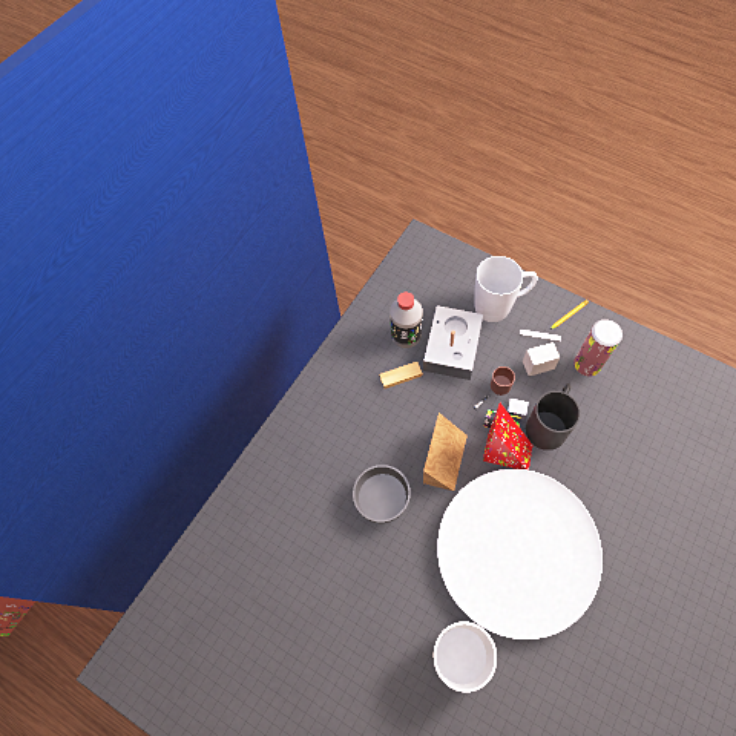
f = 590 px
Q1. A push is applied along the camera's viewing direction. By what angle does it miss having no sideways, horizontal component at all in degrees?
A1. approx. 26 degrees

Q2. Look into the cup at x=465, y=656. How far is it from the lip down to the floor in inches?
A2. approx. 3 in

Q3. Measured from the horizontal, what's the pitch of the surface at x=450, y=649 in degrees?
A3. approx. 0 degrees

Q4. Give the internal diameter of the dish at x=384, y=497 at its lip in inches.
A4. approx. 4 in

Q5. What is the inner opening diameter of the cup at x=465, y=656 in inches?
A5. approx. 3 in

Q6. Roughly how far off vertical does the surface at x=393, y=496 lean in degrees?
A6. approx. 90 degrees

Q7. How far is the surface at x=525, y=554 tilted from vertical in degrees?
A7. approx. 90 degrees

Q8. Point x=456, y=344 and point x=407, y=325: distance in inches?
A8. approx. 4 in

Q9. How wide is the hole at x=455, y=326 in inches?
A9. approx. 2 in

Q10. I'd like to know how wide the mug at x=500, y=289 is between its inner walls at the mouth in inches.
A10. approx. 3 in

